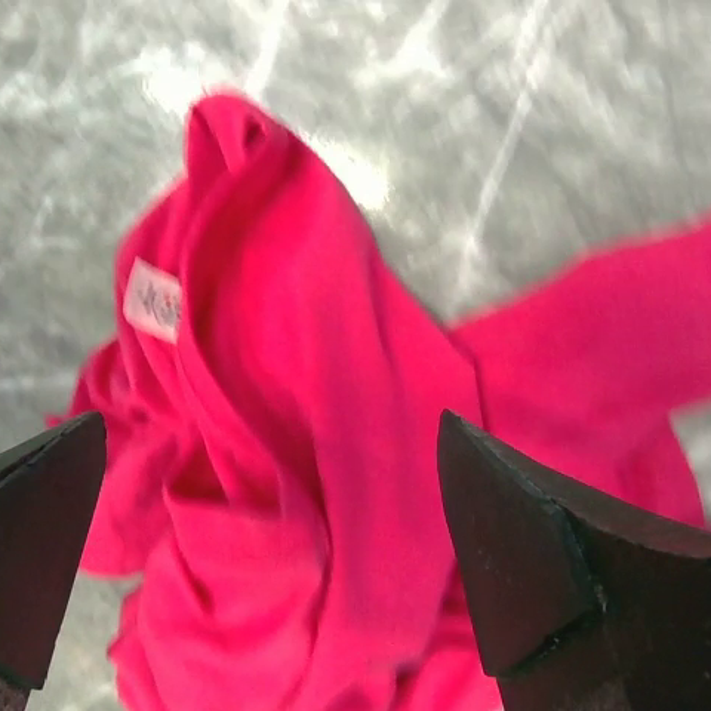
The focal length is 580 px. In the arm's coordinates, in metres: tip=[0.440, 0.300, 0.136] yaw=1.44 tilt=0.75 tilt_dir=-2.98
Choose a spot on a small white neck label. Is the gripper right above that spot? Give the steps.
Small white neck label: at (153, 292)
Going straight down, the gripper lands at: (320, 376)
Offset right in the picture ≈ -0.077 m
Offset up in the picture ≈ 0.027 m
Picture right, in the arm's axes = (cos(yaw), sin(yaw)) = (cos(1.44), sin(1.44)) = (0.130, 0.991)
Picture up, in the arm's axes = (-sin(yaw), cos(yaw)) = (-0.991, 0.130)
Move = offset right × picture right + offset up × picture up = -0.077 × (0.130, 0.991) + 0.027 × (-0.991, 0.130) = (-0.037, -0.073) m
Goal = tip + move = (0.440, 0.300) + (-0.037, -0.073) = (0.403, 0.227) m
Length of the move = √((-0.037)² + (-0.073)²) = 0.082 m
Lined up (within 0.02 m)? 0.082 ≥ 0.02, so no
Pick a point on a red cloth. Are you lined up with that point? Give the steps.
Red cloth: at (271, 499)
Going straight down, the gripper lands at: (320, 376)
Offset right in the picture ≈ -0.014 m
Offset up in the picture ≈ -0.042 m
Picture right, in the arm's axes = (cos(yaw), sin(yaw)) = (cos(1.44), sin(1.44)) = (0.130, 0.991)
Picture up, in the arm's axes = (-sin(yaw), cos(yaw)) = (-0.991, 0.130)
Move = offset right × picture right + offset up × picture up = -0.014 × (0.130, 0.991) + (-0.042) × (-0.991, 0.130) = (0.040, -0.019) m
Goal = tip + move = (0.440, 0.300) + (0.040, -0.019) = (0.480, 0.281) m
Length of the move = √(0.040² + (-0.019)²) = 0.044 m
Lined up (within 0.02 m)? 0.044 ≥ 0.02, so no
